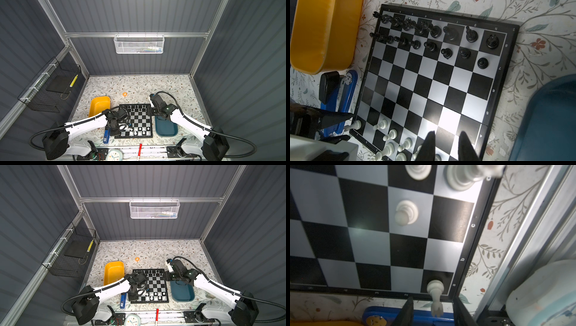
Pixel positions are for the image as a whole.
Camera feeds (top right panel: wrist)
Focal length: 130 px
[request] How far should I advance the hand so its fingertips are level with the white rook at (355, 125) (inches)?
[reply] 5.2
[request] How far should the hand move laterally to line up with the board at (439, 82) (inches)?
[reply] left by 0.4
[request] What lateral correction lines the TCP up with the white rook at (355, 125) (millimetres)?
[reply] left by 192
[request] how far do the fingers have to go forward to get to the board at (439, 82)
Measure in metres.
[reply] 0.123
